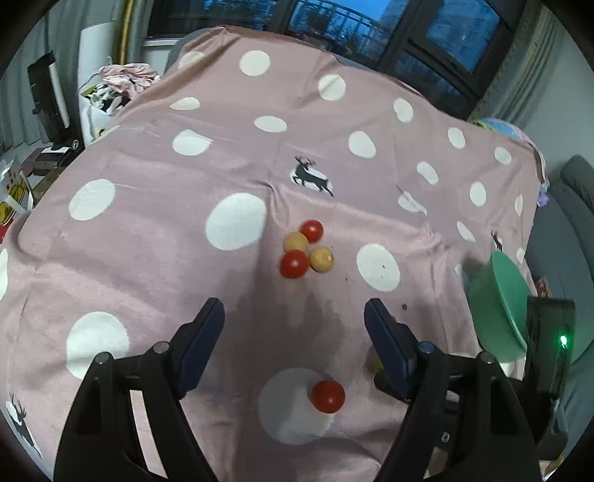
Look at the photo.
Along the optical axis, the point at <169, 89> is offset behind the red tomato seen at <327, 396> by 226 mm.
Along the optical axis, the point at <304, 120> is offset behind the point at <277, 403> by 306 mm.
Along the optical axis, the point at <190, 180> is offset behind the point at <259, 311> by 64 mm.
